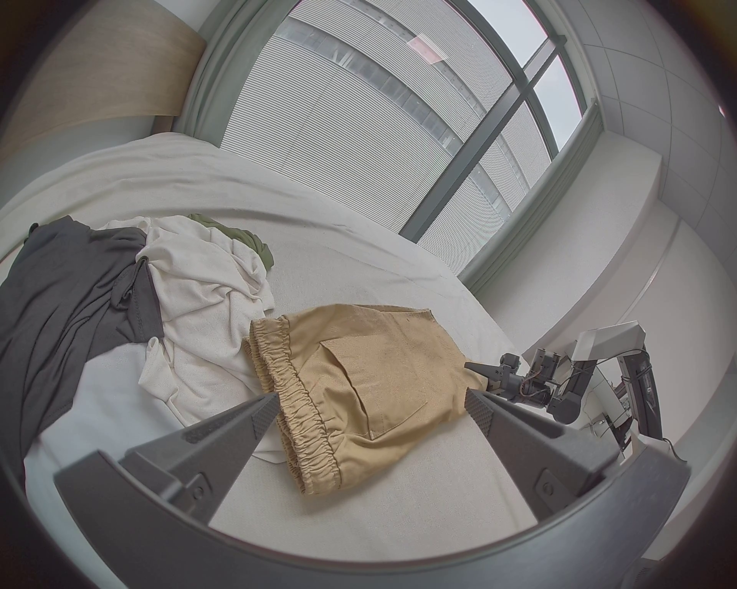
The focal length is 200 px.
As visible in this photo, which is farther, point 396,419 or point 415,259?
point 415,259

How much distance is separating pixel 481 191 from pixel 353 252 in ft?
4.484

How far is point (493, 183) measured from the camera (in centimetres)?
127.7

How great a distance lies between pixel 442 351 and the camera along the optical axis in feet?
1.334

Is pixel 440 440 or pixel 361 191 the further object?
pixel 361 191

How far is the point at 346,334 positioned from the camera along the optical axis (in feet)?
0.850

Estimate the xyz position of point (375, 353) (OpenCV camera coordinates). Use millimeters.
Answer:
(11, 77, 256)

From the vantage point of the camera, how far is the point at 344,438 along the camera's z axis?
14.1 centimetres

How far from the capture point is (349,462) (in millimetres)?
129

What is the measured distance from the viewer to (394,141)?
3.300ft

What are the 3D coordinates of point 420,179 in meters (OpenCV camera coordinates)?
(0.367, -0.797, 1.228)

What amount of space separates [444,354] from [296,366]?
0.332m

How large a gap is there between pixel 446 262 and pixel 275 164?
1.484 meters

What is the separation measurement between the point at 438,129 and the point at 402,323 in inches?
52.33

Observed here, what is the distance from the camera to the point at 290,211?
1.731 feet

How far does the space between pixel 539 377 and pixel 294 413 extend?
0.453 metres

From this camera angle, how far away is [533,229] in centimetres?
151.7

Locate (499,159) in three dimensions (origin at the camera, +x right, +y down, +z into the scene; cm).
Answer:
(100.6, -103.0, 114.9)

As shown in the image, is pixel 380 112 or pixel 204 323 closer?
pixel 204 323

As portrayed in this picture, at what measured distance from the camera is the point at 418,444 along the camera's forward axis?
22.3 centimetres

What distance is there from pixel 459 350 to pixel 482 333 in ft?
1.223

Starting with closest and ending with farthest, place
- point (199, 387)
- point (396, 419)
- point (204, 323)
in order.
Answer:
point (199, 387)
point (204, 323)
point (396, 419)

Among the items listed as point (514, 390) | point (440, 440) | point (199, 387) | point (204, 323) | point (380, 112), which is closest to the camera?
point (199, 387)
